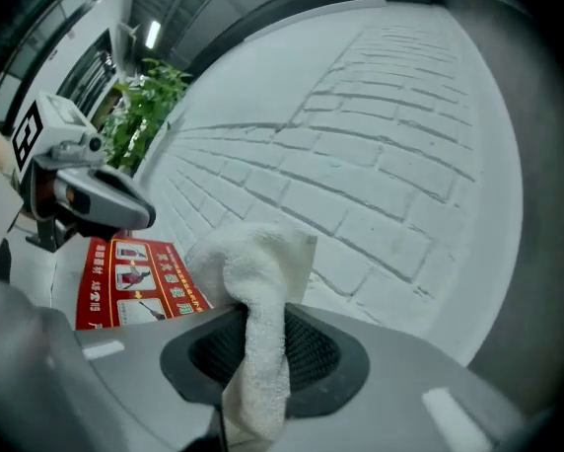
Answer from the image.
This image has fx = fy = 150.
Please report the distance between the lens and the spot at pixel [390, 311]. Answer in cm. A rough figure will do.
16
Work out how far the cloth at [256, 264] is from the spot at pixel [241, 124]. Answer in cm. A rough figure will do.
51
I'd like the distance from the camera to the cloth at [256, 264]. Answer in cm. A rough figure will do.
9
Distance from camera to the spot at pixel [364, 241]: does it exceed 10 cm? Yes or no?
Yes
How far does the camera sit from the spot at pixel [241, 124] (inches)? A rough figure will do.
17
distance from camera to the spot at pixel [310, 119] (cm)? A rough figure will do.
30
